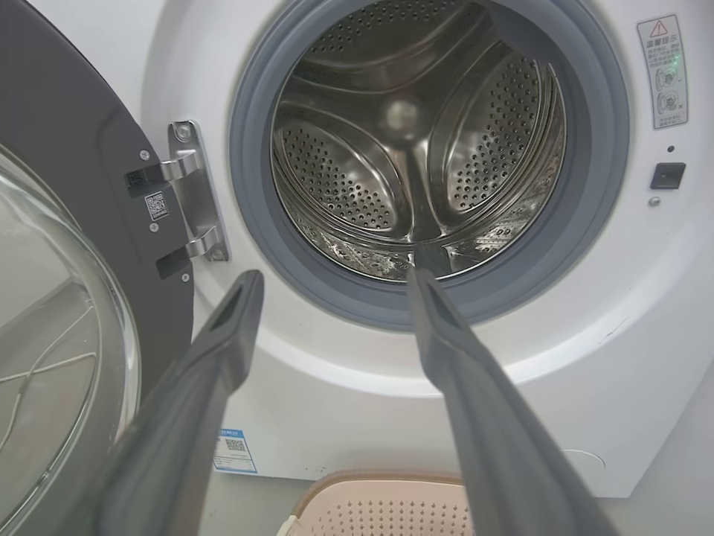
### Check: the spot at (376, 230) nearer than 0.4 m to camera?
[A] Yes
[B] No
[B]

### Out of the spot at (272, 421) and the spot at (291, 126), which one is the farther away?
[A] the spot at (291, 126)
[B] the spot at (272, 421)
[A]

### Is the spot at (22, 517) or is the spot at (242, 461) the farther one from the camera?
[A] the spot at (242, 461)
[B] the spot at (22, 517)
[A]

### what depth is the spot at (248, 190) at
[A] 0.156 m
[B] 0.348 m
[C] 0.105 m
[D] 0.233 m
[B]

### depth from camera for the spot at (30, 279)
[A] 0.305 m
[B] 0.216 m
[B]

